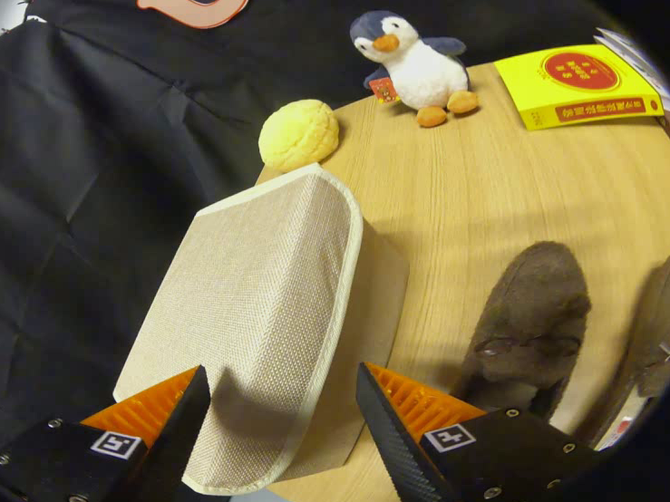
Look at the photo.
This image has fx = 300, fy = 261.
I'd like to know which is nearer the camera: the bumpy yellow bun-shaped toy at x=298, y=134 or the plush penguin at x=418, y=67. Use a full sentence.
Checking the bumpy yellow bun-shaped toy at x=298, y=134 against the plush penguin at x=418, y=67, the one with less depth is the plush penguin.
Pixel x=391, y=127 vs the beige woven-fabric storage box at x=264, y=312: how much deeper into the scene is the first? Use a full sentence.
The distance from the camera to pixel x=391, y=127 exceeds that to the beige woven-fabric storage box at x=264, y=312 by 333 mm.
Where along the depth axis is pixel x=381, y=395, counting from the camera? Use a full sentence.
From where the picture was taken, pixel x=381, y=395 is about 113 mm away.
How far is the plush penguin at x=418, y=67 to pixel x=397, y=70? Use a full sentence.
In the real scene, the plush penguin at x=418, y=67 and pixel x=397, y=70 are separated by 37 mm, point to point.
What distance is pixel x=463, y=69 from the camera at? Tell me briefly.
Pixel x=463, y=69 sits 347 mm from the camera.
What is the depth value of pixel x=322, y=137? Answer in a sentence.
The distance from the camera to pixel x=322, y=137 comes out to 488 mm.
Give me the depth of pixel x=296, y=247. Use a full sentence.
Seen from the camera, pixel x=296, y=247 lies at a depth of 172 mm.
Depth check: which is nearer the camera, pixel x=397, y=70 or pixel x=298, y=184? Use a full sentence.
Checking pixel x=397, y=70 against pixel x=298, y=184, the one with less depth is pixel x=298, y=184.
